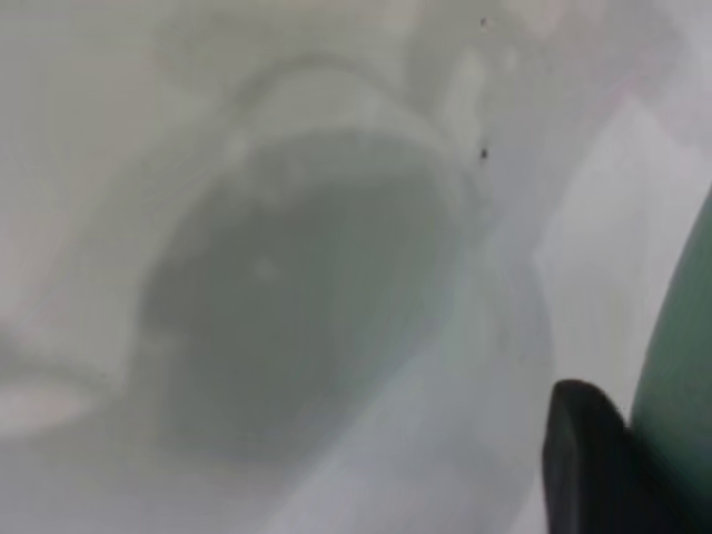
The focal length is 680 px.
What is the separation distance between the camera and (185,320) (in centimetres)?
23.0

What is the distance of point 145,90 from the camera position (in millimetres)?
232

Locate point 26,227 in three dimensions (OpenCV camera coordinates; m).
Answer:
(-0.100, -0.014, 0.204)

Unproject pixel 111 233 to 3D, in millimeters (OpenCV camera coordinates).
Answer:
(-80, -13, 219)

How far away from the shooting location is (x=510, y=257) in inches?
13.10

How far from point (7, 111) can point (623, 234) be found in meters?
0.32

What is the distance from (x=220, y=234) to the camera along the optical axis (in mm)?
242

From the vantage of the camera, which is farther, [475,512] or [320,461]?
[475,512]

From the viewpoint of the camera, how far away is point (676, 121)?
0.44 meters

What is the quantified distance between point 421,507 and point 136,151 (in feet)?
0.58

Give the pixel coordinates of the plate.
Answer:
[683, 368]

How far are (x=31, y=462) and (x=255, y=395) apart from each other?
7.3cm

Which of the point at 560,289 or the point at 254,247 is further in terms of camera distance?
the point at 560,289

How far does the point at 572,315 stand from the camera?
14.05 inches

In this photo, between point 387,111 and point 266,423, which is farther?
point 387,111

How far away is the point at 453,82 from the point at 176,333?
0.587 feet

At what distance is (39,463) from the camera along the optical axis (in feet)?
0.65

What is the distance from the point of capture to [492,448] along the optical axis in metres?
0.31
